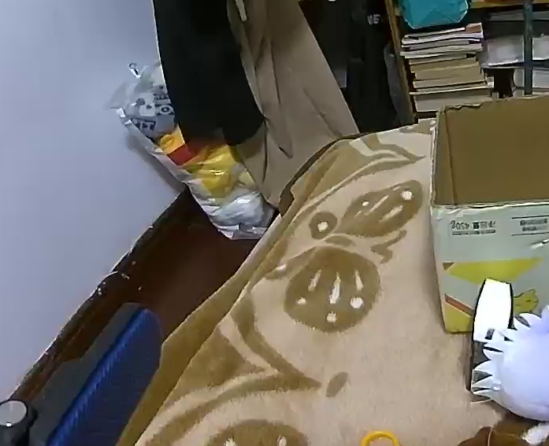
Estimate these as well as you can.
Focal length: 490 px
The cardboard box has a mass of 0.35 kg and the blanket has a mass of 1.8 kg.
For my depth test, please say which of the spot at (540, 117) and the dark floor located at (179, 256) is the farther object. dark floor located at (179, 256)
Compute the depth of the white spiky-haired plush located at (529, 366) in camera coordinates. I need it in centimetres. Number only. 22.4
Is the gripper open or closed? Can't tell; both jaws aren't visible
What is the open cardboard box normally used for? It is normally used for packing, storing or carrying things.
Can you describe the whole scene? A tan and brown patterned blanket covers a surface, with an open cardboard box and a white spiky object on its right side. Behind it, dark and tan cloth hangs near a filled plastic bag, and there are shelves stacked with books or papers. A pale wall is on the left, and part of a blue and black device shows in the lower left corner.
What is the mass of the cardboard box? The cardboard box has a mass of 0.35 kg.
